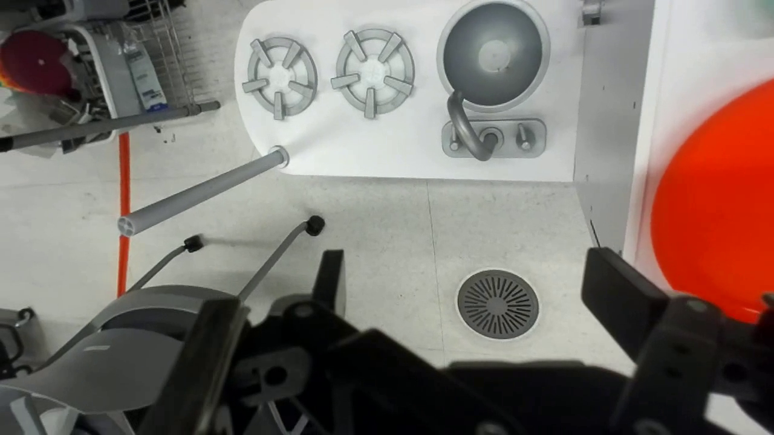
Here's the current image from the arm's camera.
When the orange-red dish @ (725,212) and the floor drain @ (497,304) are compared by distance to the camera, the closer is the orange-red dish.
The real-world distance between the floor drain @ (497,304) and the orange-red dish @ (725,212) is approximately 105.0 cm.
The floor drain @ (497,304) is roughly 23.2 cm across.
